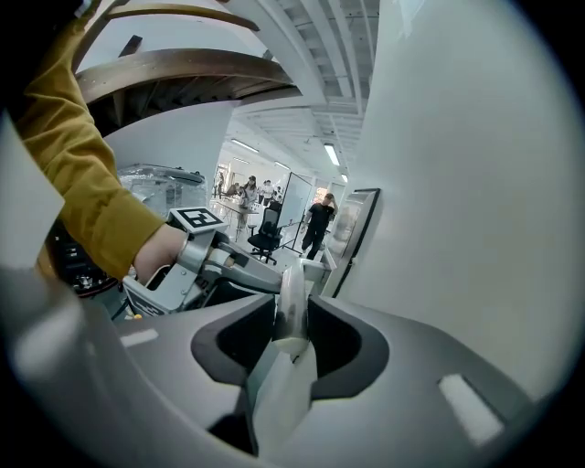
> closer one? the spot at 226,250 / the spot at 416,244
The spot at 416,244 is in front.
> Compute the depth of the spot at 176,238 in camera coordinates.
I'd say 13.6 centimeters.
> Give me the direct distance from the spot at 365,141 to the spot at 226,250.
Approximately 27.3 centimeters.
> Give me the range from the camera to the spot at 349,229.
About 16.1 centimeters.
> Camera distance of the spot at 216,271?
Close to 13.6 centimeters.
